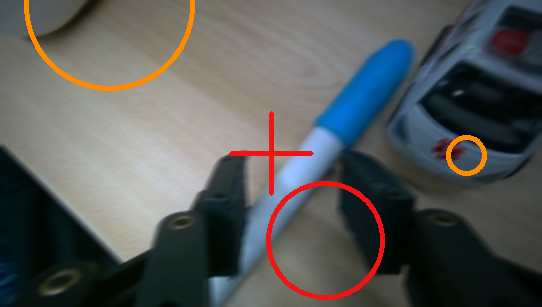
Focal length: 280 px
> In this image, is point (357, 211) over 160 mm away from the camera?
No
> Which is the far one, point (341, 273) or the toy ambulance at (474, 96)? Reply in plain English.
Point (341, 273) is farther.
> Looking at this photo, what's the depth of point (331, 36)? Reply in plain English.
The depth is 126 mm.
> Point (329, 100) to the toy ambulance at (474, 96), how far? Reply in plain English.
Somewhere around 53 mm.
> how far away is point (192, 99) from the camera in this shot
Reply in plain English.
131 mm from the camera.
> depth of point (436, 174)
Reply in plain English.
Point (436, 174) sits about 97 mm away.
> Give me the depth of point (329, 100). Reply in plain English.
I'd say 120 mm.
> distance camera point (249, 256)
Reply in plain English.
103 mm.
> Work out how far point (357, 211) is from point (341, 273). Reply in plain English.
Just about 37 mm.
